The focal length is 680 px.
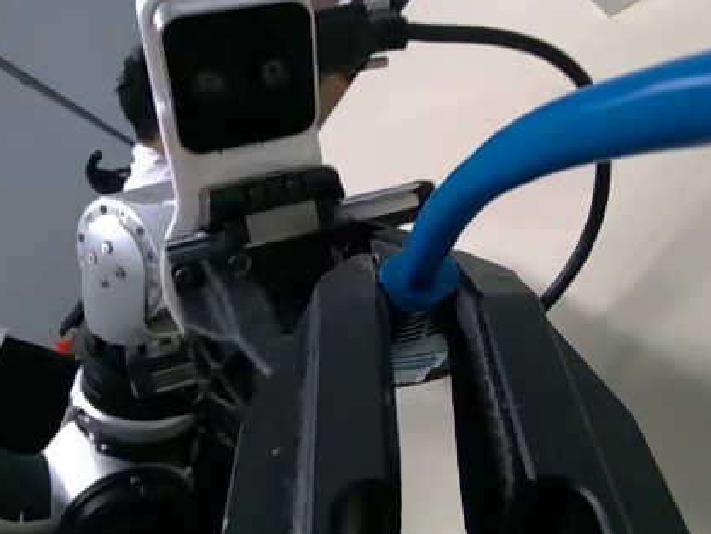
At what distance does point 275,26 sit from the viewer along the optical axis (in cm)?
16.5

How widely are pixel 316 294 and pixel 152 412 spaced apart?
25.5 cm

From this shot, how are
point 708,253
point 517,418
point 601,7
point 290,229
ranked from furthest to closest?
point 601,7, point 708,253, point 290,229, point 517,418

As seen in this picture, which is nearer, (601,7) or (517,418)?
(517,418)

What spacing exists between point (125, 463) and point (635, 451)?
0.980ft

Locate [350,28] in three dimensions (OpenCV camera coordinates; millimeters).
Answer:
(-1, -70, 192)

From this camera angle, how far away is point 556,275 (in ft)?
0.942

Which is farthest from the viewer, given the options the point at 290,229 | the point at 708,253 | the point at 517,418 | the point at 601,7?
the point at 601,7

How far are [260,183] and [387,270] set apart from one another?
0.100m

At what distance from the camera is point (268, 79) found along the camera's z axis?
0.568ft

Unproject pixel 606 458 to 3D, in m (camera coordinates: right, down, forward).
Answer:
(0.023, 0.017, 0.063)

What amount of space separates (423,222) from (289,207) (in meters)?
0.102

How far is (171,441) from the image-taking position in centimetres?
32.1

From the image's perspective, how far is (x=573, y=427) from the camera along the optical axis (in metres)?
0.065

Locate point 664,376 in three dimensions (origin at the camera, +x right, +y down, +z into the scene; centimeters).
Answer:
(10.4, 3.7, 23.3)

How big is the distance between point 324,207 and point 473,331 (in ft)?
0.341

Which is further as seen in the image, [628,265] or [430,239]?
[628,265]

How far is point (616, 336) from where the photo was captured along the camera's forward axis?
0.837ft

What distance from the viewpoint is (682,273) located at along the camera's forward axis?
24.5 cm

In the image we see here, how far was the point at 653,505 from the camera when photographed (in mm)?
62

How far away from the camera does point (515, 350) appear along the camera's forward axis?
71 millimetres

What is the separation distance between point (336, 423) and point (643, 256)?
0.750 feet

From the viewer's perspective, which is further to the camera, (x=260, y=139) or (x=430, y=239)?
(x=260, y=139)
